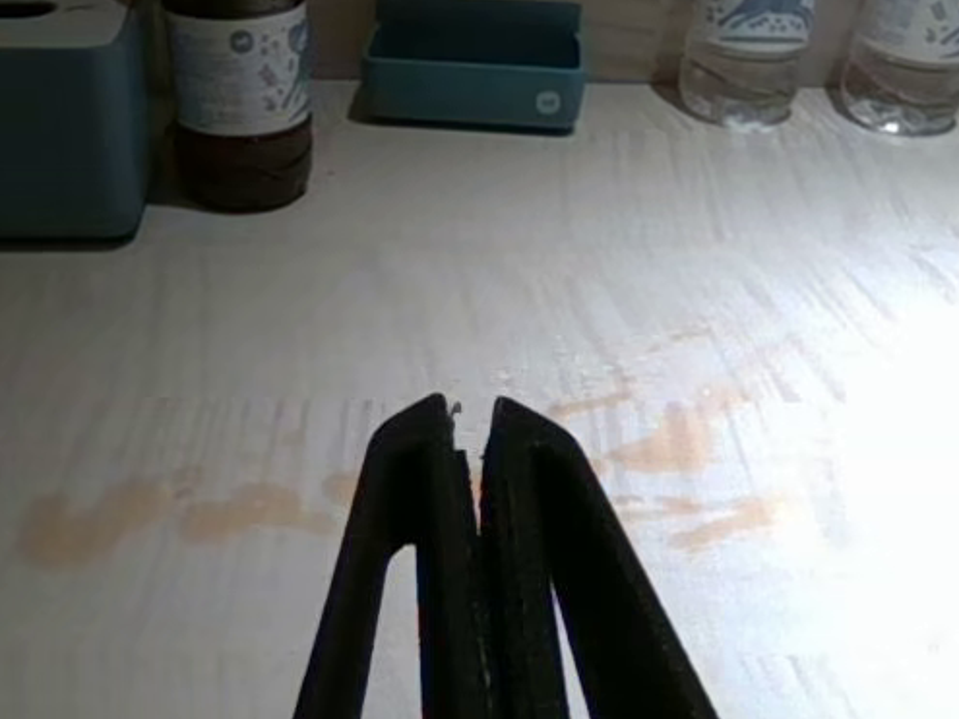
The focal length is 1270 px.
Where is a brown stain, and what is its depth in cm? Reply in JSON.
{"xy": [64, 535], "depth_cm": 40.8}
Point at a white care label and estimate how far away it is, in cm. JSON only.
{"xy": [237, 55], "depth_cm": 53.5}
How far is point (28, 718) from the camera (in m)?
0.348
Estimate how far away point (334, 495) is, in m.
0.423
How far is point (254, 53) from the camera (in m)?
0.536
